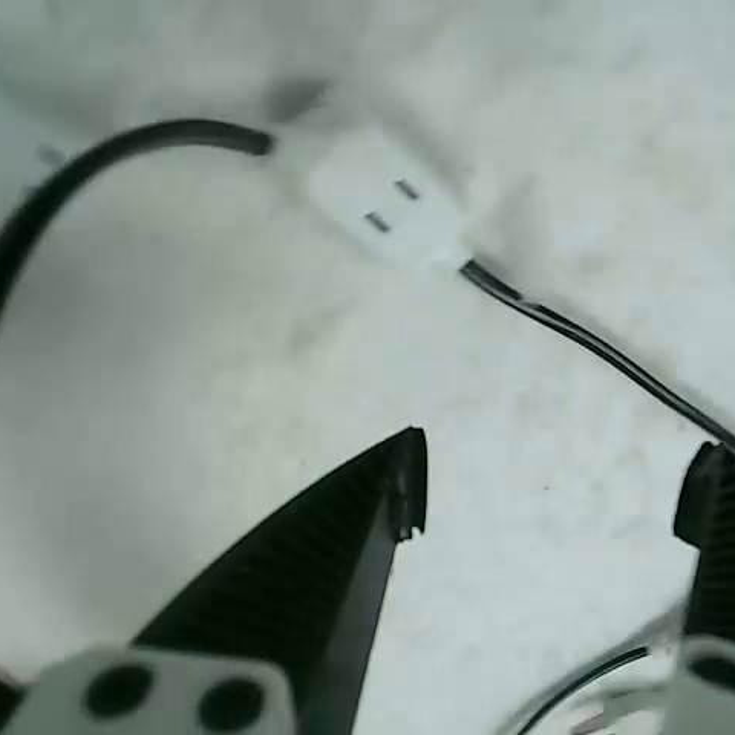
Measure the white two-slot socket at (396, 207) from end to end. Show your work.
Actual size: about 5.4 cm
Endpoints: (330, 148), (460, 265)
Size in pixels = sqrt((460 - 330)^2 + (265 - 148)^2) = 175 px
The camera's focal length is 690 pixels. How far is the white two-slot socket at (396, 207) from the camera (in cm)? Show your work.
Depth = focal length * actual size / size in pixels = 690 * 5.4 / 175 = 21.3 cm
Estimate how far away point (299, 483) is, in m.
0.246
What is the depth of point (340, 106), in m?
0.210
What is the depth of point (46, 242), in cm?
21.8
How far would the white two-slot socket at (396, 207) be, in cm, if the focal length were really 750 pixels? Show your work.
Depth = focal length * actual size / size in pixels = 750 * 5.4 / 175 = 23.1 cm
